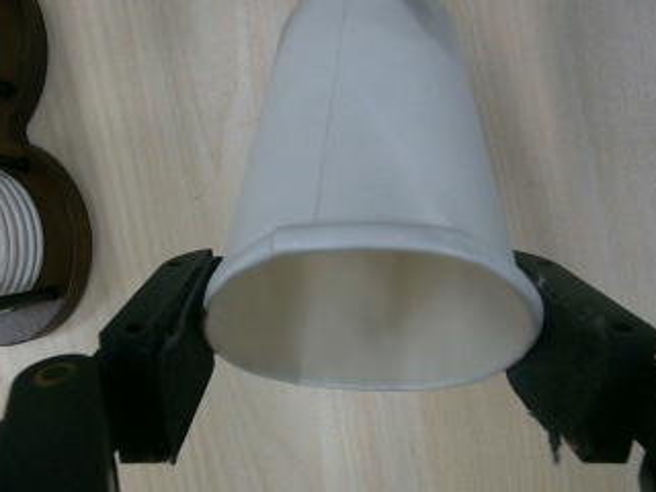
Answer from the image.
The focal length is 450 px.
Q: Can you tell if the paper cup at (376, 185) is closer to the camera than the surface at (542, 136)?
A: Yes
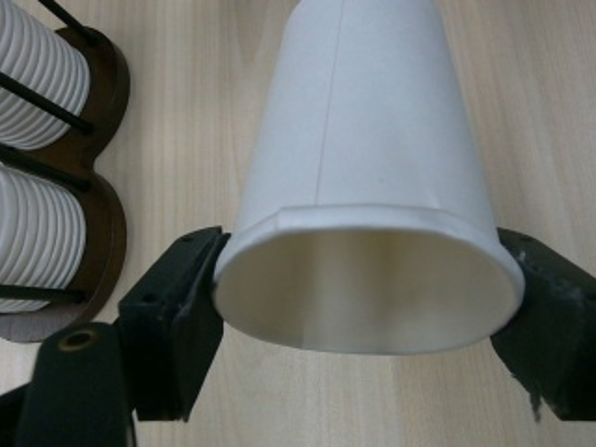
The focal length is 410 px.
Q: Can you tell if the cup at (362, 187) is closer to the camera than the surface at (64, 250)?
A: Yes
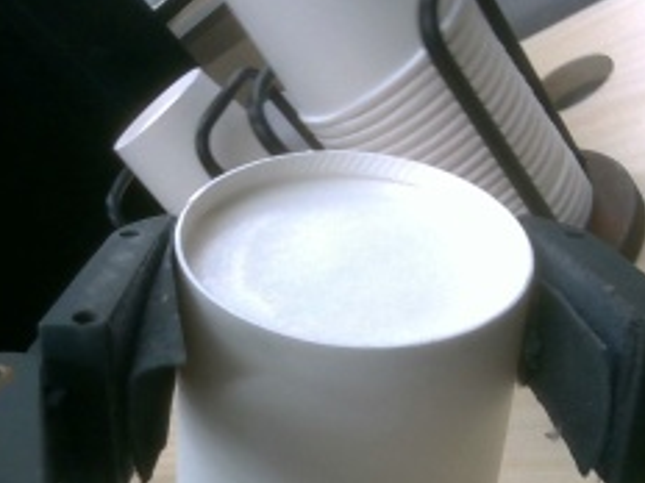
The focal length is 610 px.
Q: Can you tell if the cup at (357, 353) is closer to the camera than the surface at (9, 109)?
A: Yes
